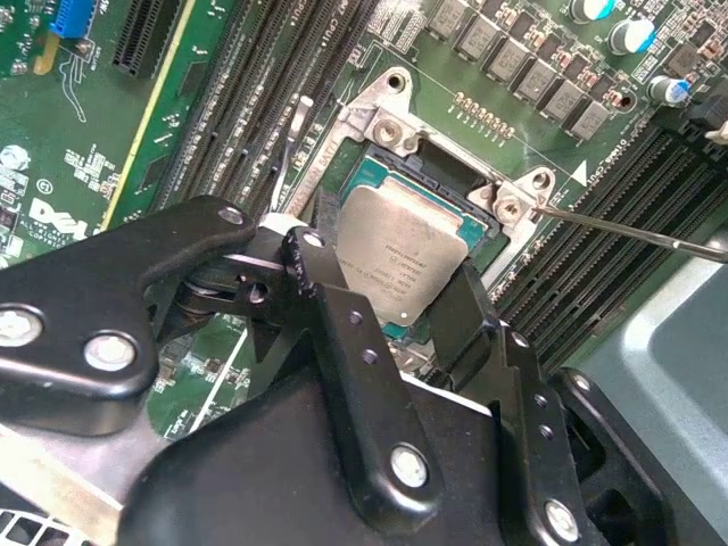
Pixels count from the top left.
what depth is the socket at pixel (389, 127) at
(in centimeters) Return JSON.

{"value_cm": 13.6}

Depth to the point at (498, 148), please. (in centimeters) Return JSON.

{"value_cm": 14.5}

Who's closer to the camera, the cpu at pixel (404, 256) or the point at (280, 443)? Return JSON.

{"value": "point at (280, 443)"}

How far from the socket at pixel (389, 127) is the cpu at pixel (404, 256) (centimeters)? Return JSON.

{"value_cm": 4.0}

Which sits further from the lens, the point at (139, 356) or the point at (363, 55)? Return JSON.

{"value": "point at (363, 55)"}

